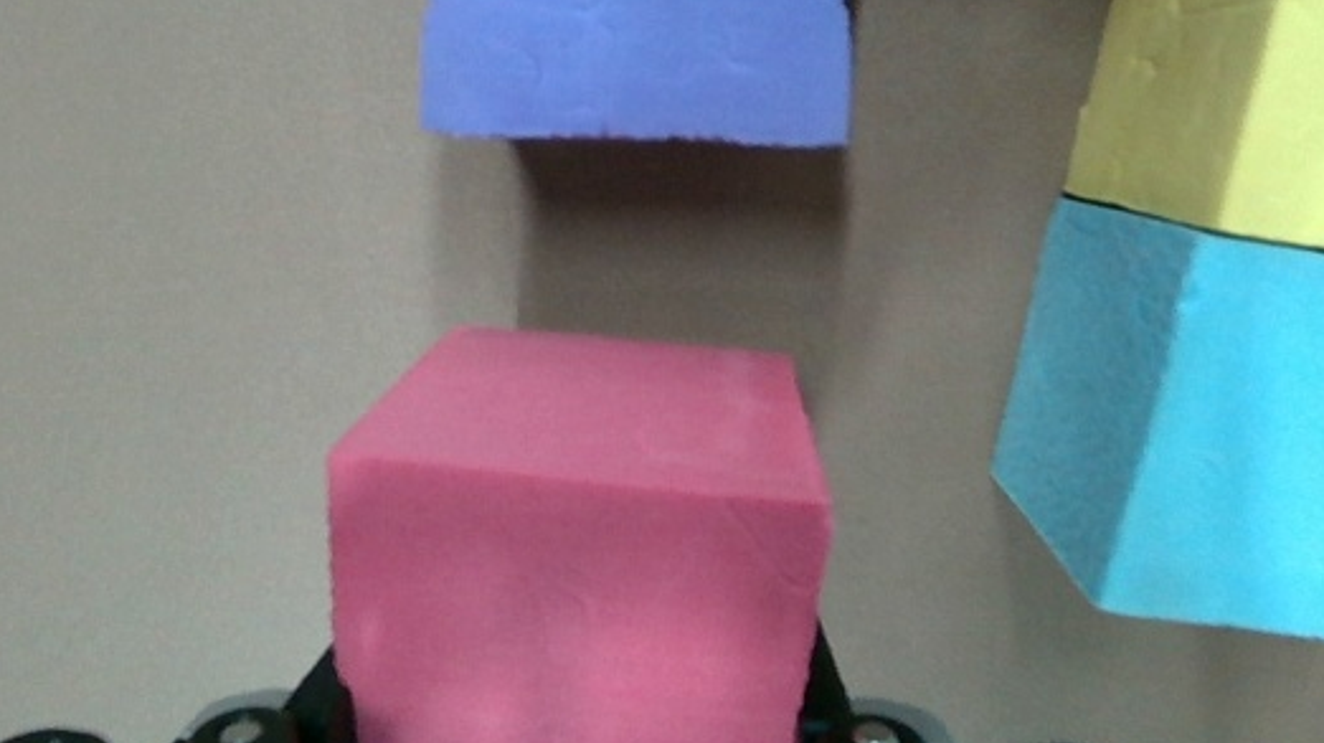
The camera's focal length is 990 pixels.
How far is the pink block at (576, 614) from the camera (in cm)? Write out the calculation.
Actual span: about 5.8 cm
Endpoints: (336, 592), (813, 636)
Apparent span = sqrt((813 - 336)^2 + (636 - 592)^2) = 479 px
Distance = focal length * actual span / apparent span = 990 * 5.8 / 479 = 12.0 cm
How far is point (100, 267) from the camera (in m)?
0.207
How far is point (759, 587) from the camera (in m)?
0.115
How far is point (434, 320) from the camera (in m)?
0.205
